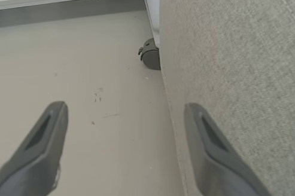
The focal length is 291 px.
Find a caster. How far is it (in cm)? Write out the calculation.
Position in the image: (150, 50)
Edges: (147, 40), (150, 69)
Size in the image = √((150 − 147)² + (69 − 40)²) = 29 px
Actual size ≈ 5.9 cm
Depth = focal length × actual size / size in the image = 291 × 5.9 / 29 = 59.2 cm
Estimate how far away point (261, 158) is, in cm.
13.8
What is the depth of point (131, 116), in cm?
54.2
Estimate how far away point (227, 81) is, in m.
0.173
